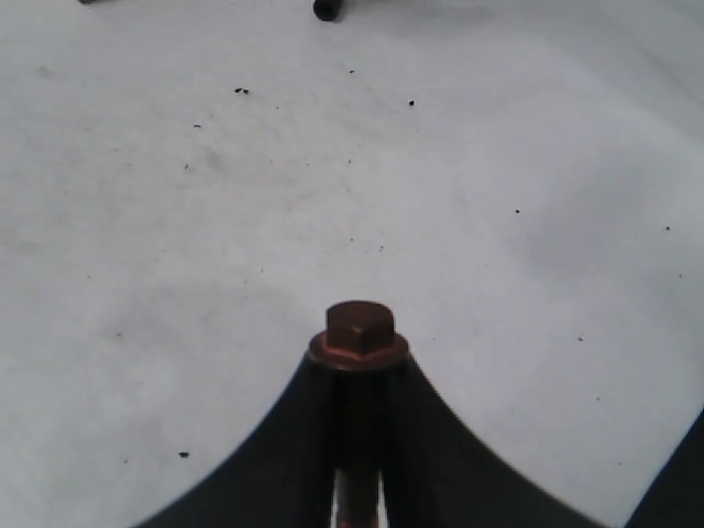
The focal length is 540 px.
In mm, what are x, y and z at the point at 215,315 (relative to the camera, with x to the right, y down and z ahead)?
(-65, 35, 257)

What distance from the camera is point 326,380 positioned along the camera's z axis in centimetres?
9.9

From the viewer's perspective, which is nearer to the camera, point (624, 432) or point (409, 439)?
point (409, 439)

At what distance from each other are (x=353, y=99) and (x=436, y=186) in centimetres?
8.1

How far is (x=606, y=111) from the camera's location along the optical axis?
0.360m

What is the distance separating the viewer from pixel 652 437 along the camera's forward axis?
0.805 ft

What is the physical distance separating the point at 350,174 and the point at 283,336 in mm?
105

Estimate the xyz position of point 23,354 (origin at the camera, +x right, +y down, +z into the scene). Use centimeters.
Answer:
(-14.3, 5.0, 23.9)

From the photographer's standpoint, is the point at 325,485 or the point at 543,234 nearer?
the point at 325,485

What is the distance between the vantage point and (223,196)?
11.56 inches

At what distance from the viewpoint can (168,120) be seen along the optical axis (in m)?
0.319

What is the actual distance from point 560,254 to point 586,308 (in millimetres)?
32

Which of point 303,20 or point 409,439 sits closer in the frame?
point 409,439

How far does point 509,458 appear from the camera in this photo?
234 millimetres

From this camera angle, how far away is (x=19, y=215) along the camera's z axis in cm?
27.6

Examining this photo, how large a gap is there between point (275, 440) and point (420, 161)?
0.848ft

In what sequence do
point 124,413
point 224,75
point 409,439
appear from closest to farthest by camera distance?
1. point 409,439
2. point 124,413
3. point 224,75

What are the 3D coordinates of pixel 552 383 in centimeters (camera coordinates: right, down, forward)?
(9.3, 6.6, 25.5)

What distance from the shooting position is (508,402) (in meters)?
0.248

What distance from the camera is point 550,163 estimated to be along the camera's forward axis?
0.330 m

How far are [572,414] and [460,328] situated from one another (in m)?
0.061

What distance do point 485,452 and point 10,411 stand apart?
22.2 cm

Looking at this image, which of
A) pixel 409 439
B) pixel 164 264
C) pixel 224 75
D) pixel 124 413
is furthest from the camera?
pixel 224 75
